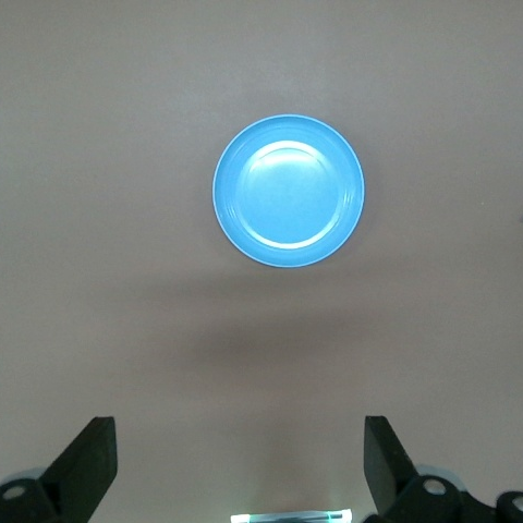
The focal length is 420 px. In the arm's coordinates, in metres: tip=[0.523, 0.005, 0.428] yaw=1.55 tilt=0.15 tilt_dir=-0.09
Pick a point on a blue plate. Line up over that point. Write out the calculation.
Blue plate: pixel (288, 191)
Where the gripper would land: (263, 238)
Offset right in the picture ≈ 0.035 m
Offset up in the picture ≈ 0.064 m
Picture right, in the arm's axes = (cos(yaw), sin(yaw)) = (cos(1.55), sin(1.55)) = (0.021, 1.000)
Picture up, in the arm's axes = (-sin(yaw), cos(yaw)) = (-1.000, 0.021)
Move = offset right × picture right + offset up × picture up = 0.035 × (0.021, 1.000) + 0.064 × (-1.000, 0.021) = (-0.063, 0.036) m
Goal = tip + move = (0.523, 0.005) + (-0.063, 0.036) = (0.460, 0.041) m
Distance to move = √((-0.063)² + 0.036²) = 0.073 m
Already lined up (within 0.02 m)? 0.073 ≥ 0.02, so no
